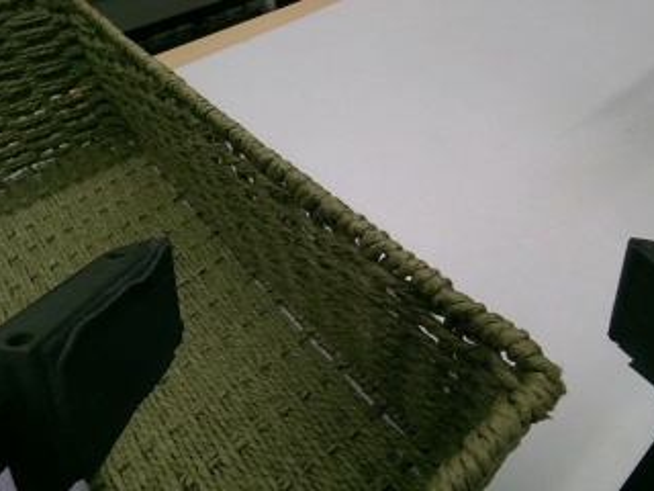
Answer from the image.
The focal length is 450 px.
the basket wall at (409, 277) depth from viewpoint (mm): 117
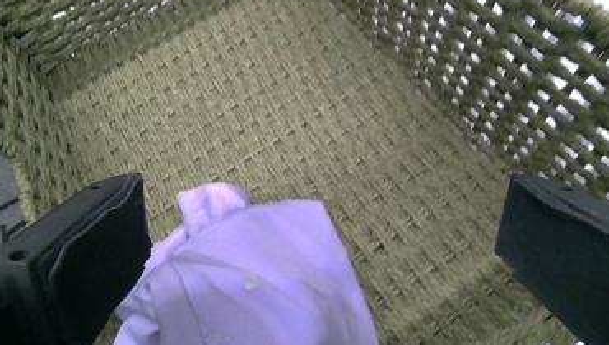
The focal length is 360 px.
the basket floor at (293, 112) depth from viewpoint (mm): 268
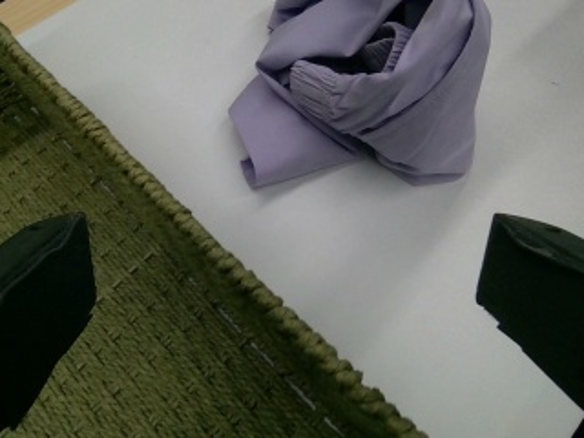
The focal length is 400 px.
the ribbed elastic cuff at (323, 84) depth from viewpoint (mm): 231
